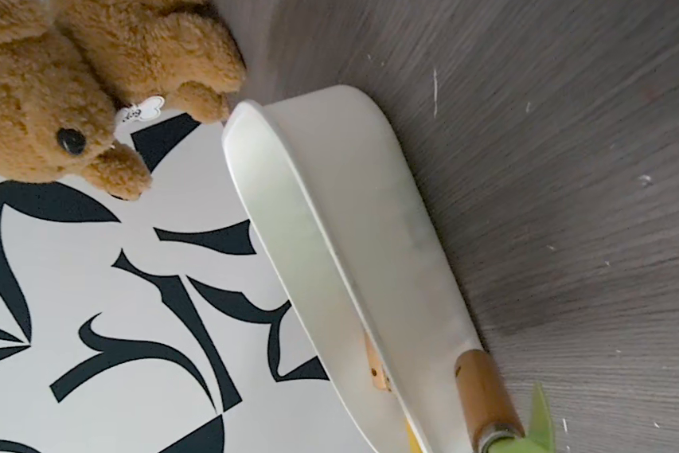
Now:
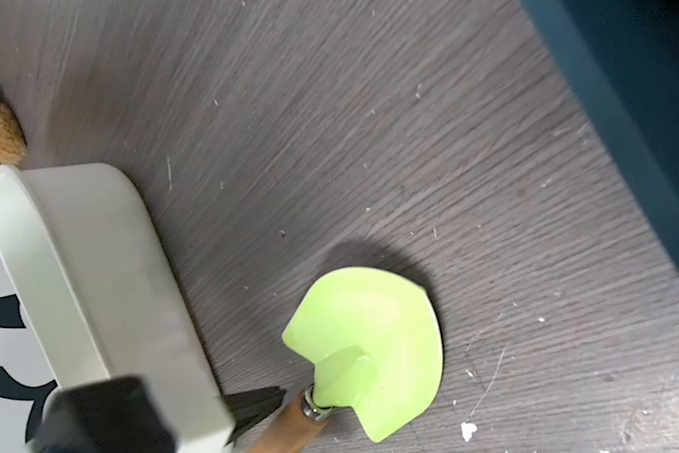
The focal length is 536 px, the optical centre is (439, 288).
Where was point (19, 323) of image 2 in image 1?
[250, 249]
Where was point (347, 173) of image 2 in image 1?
out of view
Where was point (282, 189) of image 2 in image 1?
[656, 109]
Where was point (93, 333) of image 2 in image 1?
[356, 297]
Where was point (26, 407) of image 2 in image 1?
[265, 330]
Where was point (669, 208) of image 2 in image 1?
moved
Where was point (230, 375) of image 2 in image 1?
[499, 340]
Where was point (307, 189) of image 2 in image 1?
out of view
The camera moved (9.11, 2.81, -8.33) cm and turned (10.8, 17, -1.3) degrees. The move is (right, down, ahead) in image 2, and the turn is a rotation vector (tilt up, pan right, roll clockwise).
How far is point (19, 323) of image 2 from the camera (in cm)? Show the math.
Match in image 1: (250, 249)
Lens distortion: small
Without the rotation = (250, 249) rotated by (-10.8, -17, 1.3) degrees = (42, 346)
Disparity in x = 42 - 19 = 23 px
Pixels from centre = 42 - 439 = -397 px
Depth = (focal length * move right - pixels from centre * move ahead) / disparity = (536 * 9.11 - (-397) * (-8.33)) / 23 = (4882.96 - 3307.01) / 23 = 1575.95 / 23 = 68.5 cm
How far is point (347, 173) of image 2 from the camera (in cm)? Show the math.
Match in image 1: out of view, so can't triangulate
Estimated depth ~ 22.6 cm
